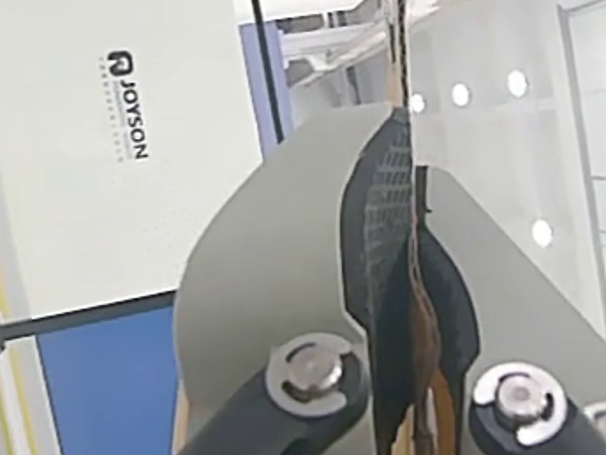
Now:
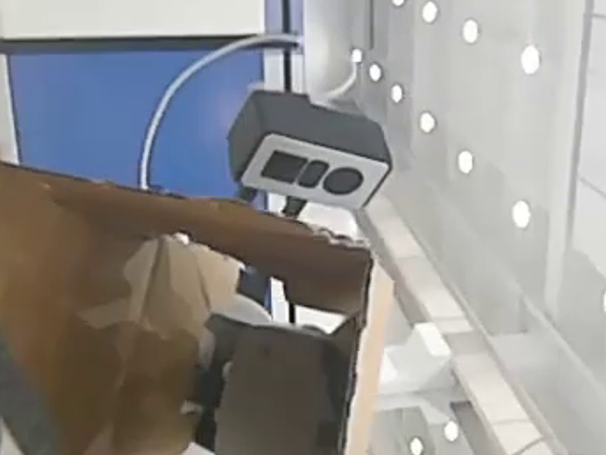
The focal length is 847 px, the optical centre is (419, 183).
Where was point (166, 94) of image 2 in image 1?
hidden
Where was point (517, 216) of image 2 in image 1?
hidden
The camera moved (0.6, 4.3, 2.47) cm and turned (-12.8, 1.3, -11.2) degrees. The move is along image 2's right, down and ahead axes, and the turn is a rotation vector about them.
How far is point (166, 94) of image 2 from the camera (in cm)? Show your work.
In image 1: hidden, so can't triangulate
Estimated depth ≈ 304.0 cm
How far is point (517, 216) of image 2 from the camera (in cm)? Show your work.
In image 1: hidden, so can't triangulate
Estimated depth ≈ 801.4 cm
